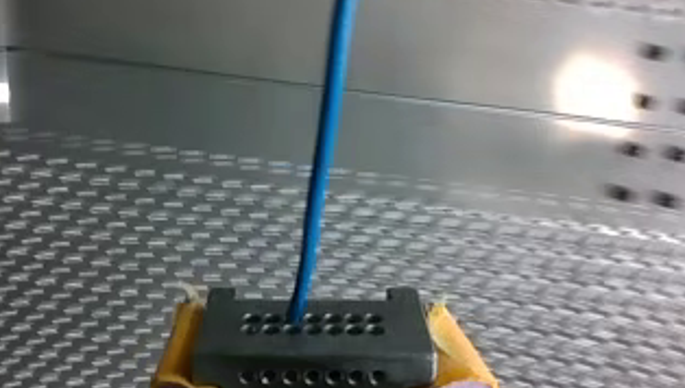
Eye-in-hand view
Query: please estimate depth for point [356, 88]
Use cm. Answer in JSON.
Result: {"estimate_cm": 43.2}
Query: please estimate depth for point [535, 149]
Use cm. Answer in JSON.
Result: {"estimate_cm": 44.3}
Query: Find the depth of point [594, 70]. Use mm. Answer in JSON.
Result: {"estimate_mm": 432}
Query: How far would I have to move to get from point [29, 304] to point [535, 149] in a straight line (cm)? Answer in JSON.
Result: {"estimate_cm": 37.4}
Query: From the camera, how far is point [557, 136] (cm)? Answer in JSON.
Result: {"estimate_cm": 44.1}
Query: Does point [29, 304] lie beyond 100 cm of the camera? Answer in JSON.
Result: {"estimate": false}
